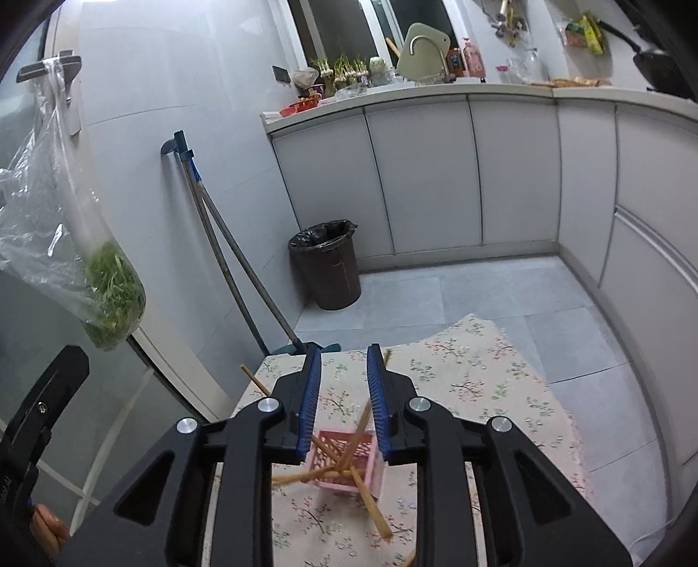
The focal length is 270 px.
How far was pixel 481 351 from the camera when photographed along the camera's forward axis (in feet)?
1.39

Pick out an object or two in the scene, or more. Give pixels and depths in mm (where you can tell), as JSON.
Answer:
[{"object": "basket", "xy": [337, 471], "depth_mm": 256}, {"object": "dark bin", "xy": [327, 266], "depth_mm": 988}, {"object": "mop", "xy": [226, 261]}, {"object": "chopstick", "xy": [360, 425]}]

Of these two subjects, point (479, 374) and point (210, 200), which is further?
point (210, 200)

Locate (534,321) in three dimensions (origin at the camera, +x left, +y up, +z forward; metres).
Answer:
(-0.658, -0.117, 0.758)

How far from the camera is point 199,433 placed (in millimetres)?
62

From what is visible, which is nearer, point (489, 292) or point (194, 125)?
point (194, 125)

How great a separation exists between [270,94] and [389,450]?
1.34m

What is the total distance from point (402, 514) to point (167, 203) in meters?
0.74

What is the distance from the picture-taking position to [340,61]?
3.856 feet

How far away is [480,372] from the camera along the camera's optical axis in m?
0.40

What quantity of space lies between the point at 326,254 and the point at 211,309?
0.46m

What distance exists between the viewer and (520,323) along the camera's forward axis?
0.78m

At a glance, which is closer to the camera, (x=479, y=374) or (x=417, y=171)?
(x=479, y=374)

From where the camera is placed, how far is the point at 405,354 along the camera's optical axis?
466 mm

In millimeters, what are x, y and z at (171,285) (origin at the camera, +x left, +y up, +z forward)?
(388, 5, 515)

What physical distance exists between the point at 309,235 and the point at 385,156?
0.45 m

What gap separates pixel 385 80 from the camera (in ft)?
3.87

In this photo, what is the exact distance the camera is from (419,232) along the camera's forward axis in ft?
3.61
